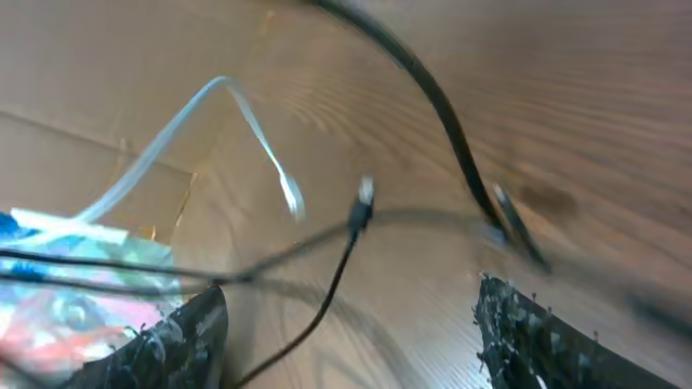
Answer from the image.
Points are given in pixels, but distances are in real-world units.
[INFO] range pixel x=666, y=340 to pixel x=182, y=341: 229 mm
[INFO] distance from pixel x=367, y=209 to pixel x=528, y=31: 220 mm
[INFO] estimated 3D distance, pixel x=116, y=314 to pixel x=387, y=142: 980 mm
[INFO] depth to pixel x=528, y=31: 294 mm
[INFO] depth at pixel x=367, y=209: 382 mm
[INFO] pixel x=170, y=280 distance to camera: 1010 mm
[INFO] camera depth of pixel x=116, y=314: 971 mm
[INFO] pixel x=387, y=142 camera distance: 390 mm
